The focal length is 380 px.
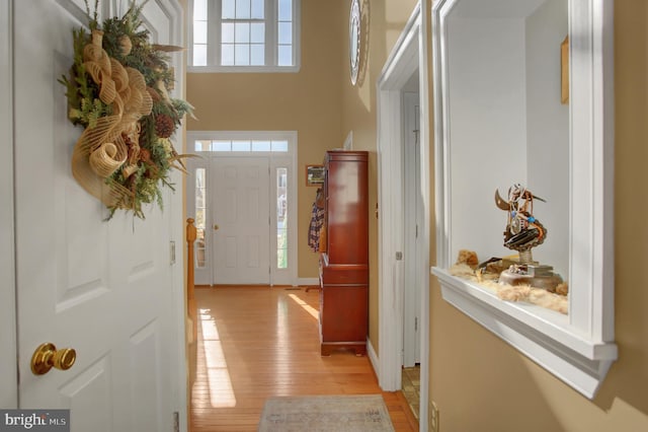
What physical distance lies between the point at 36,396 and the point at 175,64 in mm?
1386

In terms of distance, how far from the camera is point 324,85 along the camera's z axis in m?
5.93

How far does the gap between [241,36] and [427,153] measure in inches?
211

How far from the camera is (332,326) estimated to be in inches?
125

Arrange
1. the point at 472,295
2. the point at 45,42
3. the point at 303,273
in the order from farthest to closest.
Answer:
the point at 303,273
the point at 472,295
the point at 45,42

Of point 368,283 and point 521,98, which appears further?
point 368,283

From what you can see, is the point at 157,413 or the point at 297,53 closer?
the point at 157,413

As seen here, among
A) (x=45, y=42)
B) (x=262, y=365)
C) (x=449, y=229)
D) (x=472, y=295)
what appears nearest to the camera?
(x=45, y=42)

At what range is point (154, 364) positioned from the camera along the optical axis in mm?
1531

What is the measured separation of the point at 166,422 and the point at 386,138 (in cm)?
203

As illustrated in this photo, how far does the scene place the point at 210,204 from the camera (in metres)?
5.86

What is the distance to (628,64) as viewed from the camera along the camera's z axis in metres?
0.65

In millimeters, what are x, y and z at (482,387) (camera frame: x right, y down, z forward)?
(487, 528, 1180)

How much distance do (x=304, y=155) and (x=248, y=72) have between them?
1.54 metres

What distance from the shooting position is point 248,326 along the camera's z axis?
3.98m

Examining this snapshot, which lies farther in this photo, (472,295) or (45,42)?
(472,295)

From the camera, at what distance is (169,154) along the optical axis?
1381mm

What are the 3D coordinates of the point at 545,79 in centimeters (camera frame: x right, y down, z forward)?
(74, -46, 129)

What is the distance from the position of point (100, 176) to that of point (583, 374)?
1.29 m

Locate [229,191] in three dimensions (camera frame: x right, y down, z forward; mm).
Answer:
(-1451, -380, 5879)

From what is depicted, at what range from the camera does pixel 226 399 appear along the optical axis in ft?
8.12

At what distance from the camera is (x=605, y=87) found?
68 cm

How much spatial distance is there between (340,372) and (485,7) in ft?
8.15
